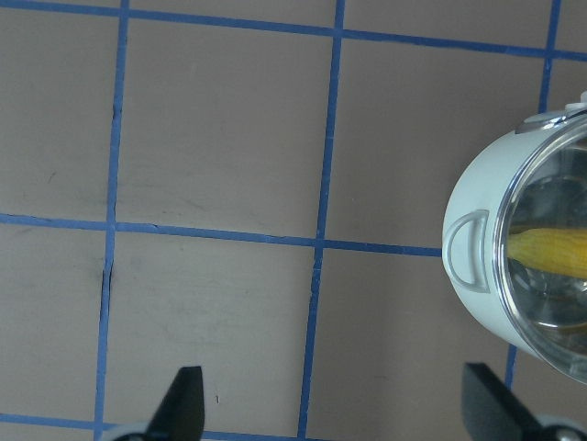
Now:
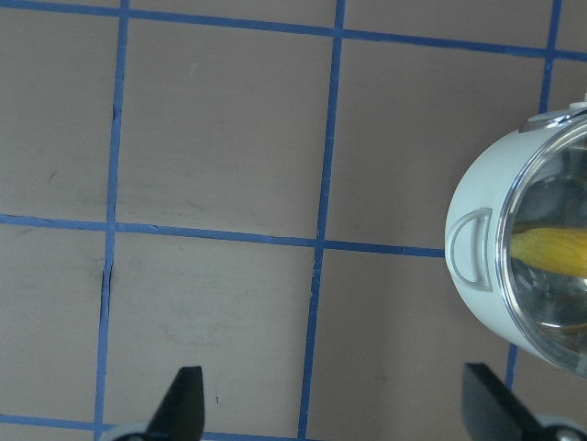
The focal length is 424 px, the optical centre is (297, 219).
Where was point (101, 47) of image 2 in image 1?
[101, 47]
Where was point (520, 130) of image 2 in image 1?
[517, 131]
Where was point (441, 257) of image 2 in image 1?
[440, 257]
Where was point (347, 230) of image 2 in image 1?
[346, 230]
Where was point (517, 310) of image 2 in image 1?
[514, 311]
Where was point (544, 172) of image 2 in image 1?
[541, 172]
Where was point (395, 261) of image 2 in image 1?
[394, 261]
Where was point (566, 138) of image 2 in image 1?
[563, 139]
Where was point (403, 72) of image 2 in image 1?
[402, 72]
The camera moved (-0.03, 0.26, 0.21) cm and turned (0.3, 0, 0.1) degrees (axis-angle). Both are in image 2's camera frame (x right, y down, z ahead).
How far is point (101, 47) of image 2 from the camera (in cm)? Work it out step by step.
In image 1: (101, 47)
Lens distortion: small
With the camera's turn undone = (101, 47) rotated by (-0.3, 0, -0.1) degrees = (101, 50)
Shift in y = 50 - 47 = 3 px, too small to triangulate
Depth: about 47.4 cm
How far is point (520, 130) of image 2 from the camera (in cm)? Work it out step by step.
In image 1: (517, 131)
Lens distortion: small
With the camera's turn undone = (517, 131) rotated by (-0.3, 0, -0.1) degrees = (517, 133)
Shift in x = 517 - 520 = -3 px, too small to triangulate
Depth: about 44.4 cm
